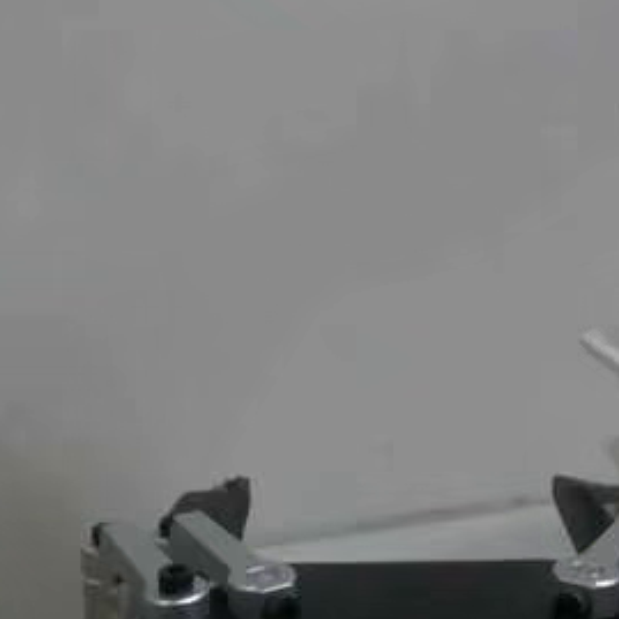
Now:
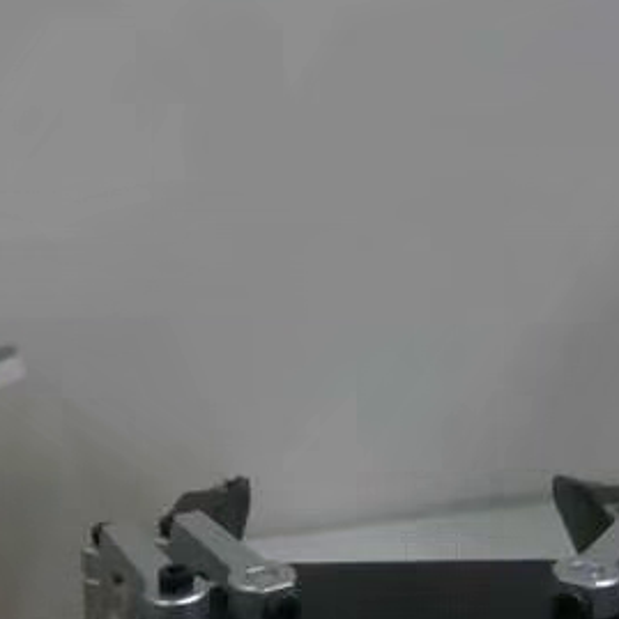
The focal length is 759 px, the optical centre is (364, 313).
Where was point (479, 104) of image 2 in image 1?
[405, 119]
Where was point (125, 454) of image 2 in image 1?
[48, 474]
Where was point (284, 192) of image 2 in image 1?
[210, 206]
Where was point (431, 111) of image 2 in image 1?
[357, 126]
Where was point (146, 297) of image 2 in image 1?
[69, 313]
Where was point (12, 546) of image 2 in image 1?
out of view
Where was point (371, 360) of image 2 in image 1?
[300, 374]
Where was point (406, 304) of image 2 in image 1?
[334, 319]
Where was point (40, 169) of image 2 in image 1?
out of view
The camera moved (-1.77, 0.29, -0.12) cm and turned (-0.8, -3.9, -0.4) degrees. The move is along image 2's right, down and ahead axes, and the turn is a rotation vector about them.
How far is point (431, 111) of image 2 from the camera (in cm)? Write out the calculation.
Same point in image 1: (357, 126)
Lens distortion: small
Corrected for the turn = (357, 126) rotated by (0.8, 3.9, 0.4) degrees = (410, 115)
Disparity in x = 410 − 431 = -21 px
Pixels from centre = 410 − 364 = 46 px
Depth = (focal length × move right − pixels from centre × move ahead) / disparity = (759 × (-1.77) − 46 × (-0.12)) / (-21) = (-1343.43 − (-5.52)) / (-21) = -1337.91 / (-21) = 63.7 cm
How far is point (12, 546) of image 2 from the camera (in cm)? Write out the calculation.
Same point in image 1: out of view, so can't triangulate
Depth ≈ 74.3 cm
